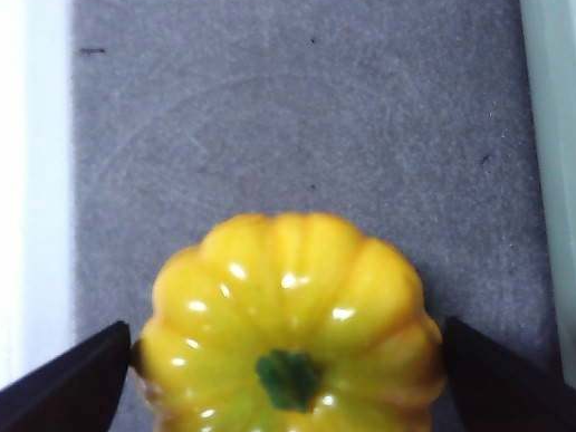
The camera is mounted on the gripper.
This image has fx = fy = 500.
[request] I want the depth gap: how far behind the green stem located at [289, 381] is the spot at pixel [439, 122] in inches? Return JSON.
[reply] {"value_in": 2.9}
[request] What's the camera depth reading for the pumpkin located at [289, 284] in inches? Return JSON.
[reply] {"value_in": 4.1}
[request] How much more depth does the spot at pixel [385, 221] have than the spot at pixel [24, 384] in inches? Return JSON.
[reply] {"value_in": 3.1}
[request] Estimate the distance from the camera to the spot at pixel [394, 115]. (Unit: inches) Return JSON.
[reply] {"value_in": 6.8}
